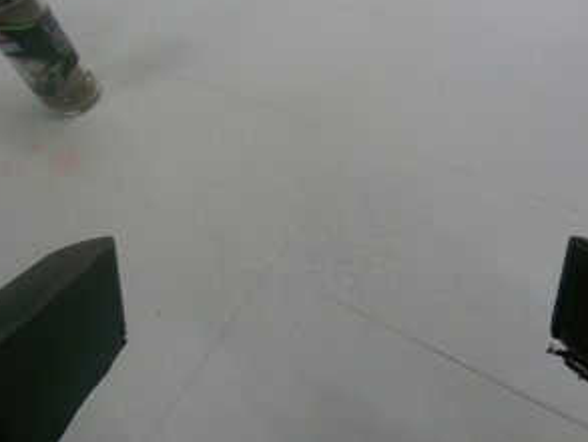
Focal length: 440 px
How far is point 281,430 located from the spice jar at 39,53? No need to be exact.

25 cm.

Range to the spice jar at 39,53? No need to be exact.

26 cm.

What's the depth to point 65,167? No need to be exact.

27 cm.

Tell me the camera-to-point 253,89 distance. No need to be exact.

28 cm.

